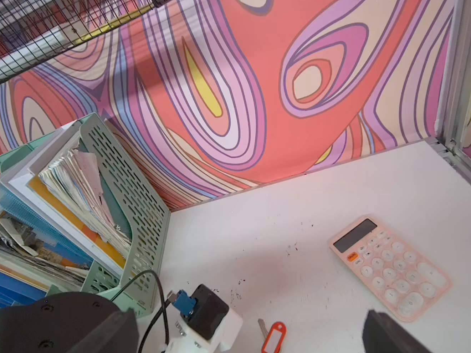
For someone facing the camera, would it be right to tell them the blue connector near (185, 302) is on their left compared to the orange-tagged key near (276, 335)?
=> no
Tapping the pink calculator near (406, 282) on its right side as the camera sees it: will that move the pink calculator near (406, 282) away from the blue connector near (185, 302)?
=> no
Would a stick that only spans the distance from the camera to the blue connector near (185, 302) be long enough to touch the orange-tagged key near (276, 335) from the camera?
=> no
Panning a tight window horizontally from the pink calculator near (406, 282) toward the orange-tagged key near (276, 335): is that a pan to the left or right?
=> left
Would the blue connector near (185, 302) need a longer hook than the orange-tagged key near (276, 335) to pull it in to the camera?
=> no
